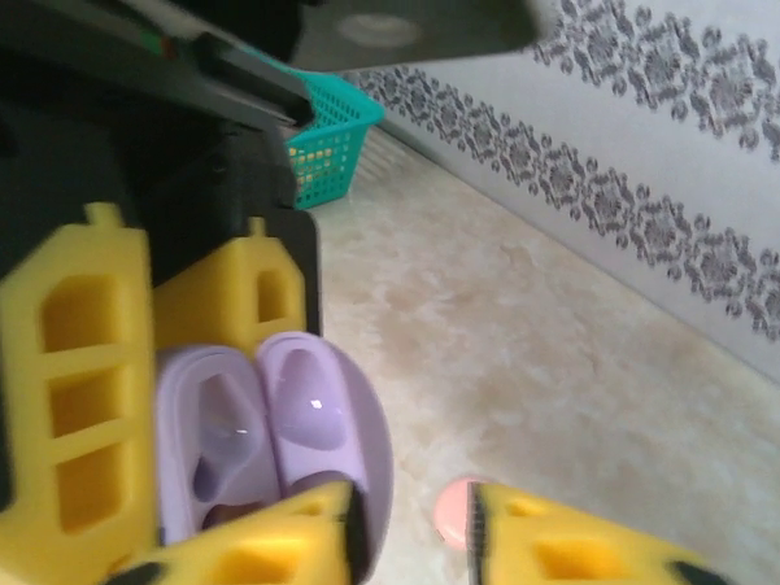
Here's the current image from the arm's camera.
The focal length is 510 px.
### Does reaching the case near (221, 440) mean moving the hand left or right?
left

